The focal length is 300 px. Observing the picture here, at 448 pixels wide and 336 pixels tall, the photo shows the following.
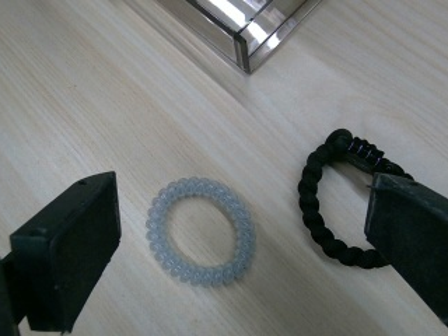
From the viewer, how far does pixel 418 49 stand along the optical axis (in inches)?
6.13

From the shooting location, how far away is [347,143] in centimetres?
13.6

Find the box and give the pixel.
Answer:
(245, 31)

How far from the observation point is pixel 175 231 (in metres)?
0.146

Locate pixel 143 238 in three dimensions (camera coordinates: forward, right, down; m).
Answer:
(0.147, -0.039, 0.034)

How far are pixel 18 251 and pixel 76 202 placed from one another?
0.017 metres

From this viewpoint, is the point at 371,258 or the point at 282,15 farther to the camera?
the point at 282,15

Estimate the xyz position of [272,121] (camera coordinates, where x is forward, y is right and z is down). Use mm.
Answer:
(154, 24, -24)

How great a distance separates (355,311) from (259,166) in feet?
0.250

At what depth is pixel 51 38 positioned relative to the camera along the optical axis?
17.8 centimetres

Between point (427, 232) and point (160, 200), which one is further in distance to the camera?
point (160, 200)

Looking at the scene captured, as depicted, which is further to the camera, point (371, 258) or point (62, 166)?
point (62, 166)

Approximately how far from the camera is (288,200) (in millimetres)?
145

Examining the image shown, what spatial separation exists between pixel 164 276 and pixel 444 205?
11.4 centimetres

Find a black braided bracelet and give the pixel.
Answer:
(333, 203)

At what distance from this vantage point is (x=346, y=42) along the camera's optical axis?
0.160m

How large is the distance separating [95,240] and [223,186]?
0.073 meters

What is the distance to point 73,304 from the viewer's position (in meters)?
0.070

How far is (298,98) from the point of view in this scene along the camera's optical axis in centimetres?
15.6
